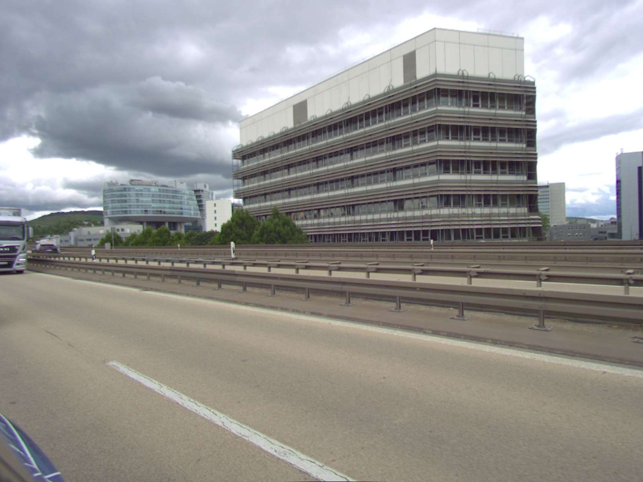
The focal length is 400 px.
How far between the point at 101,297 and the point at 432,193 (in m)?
42.8

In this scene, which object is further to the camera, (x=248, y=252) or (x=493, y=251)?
(x=248, y=252)

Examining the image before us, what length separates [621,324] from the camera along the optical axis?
19.1ft

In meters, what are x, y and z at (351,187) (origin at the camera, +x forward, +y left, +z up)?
(62.15, -4.68, 8.14)

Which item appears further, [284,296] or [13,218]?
[13,218]

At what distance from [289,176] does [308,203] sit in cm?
909

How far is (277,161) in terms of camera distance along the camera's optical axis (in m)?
76.8

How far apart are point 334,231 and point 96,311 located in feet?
184

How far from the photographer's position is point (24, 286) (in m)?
17.1

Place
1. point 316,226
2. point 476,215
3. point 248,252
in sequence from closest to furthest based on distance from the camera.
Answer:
point 248,252 < point 476,215 < point 316,226

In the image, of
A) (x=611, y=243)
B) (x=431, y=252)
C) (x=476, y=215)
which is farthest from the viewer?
(x=476, y=215)

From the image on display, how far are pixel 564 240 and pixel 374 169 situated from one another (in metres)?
39.1

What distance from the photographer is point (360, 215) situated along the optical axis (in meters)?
60.8

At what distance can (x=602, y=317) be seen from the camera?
6.04m

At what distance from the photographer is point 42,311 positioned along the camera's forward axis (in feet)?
32.5

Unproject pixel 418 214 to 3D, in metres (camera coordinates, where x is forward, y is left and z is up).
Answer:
(52.47, -12.82, 3.41)

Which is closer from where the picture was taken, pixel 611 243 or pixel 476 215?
pixel 611 243

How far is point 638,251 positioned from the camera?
16.2 meters

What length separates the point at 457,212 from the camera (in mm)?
50487

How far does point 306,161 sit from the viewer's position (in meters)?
70.8

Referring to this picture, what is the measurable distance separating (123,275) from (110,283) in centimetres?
163

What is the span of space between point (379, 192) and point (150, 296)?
152 feet

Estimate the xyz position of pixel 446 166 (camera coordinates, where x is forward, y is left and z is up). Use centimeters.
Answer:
(5830, -1840, 1064)
